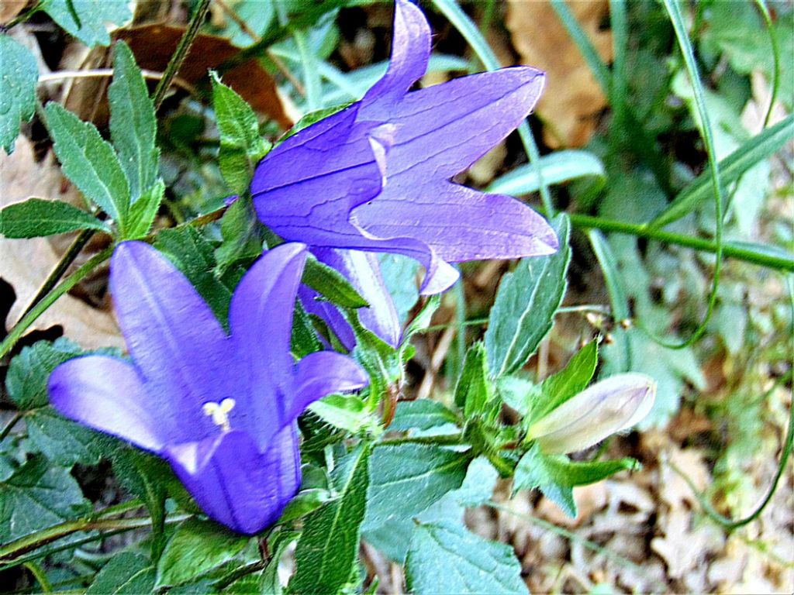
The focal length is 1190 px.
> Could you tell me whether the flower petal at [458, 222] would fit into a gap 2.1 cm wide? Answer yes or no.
Yes
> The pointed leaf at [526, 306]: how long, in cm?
My estimate is 2.6 cm.
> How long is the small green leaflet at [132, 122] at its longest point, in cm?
I'd guess 2.7 cm.
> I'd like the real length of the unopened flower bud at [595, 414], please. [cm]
It measures roughly 1.7 cm.
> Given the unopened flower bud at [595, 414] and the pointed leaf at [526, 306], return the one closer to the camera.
The closer one is the unopened flower bud.
